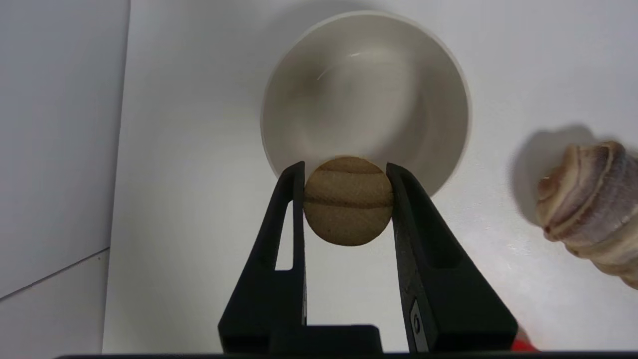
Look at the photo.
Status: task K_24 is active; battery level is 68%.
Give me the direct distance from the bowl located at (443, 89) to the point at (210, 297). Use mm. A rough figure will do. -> The distance is about 249 millimetres.
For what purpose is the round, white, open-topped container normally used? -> Holding food or small items
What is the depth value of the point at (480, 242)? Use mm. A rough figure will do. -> Roughly 233 millimetres.
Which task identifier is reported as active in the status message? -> The active task identifier is K_24.
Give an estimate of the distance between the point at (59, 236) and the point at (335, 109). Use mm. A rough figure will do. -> approx 227 millimetres
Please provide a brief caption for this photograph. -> Gripper holding a round brown object
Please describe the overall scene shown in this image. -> A black two-fingered gripper holds a round, brown object with darker lines across it, beside a plain white bowl on a white surface. A ridged, shell-like object in brown and cream lies to the right, and part of a red object is visible near the bottom edge.
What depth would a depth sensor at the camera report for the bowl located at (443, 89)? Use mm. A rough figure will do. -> About 189 millimetres from the camera.
